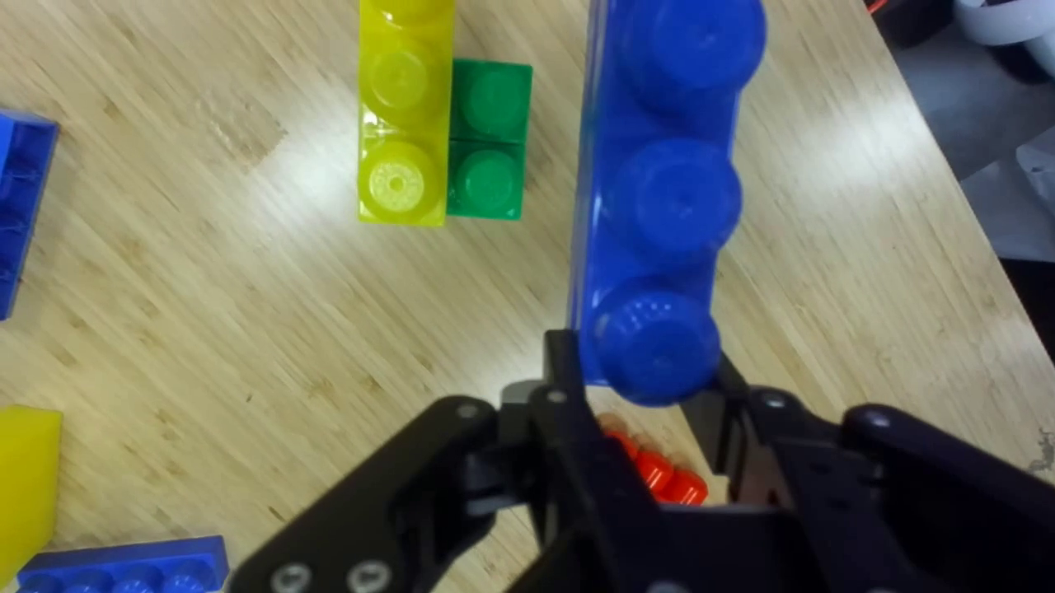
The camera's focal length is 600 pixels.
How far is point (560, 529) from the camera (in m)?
0.102
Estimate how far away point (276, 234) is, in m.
0.377
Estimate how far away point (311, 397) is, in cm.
40.9
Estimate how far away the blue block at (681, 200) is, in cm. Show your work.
True span ≈ 3.6 cm
Opposite edges: (581, 194), (741, 205)
Span in pixels = √((741 − 581)² + (205 − 194)²) = 160 px
Depth = focal length × true span ÷ span in pixels = 600 × 3.6 ÷ 160 = 13.5 cm
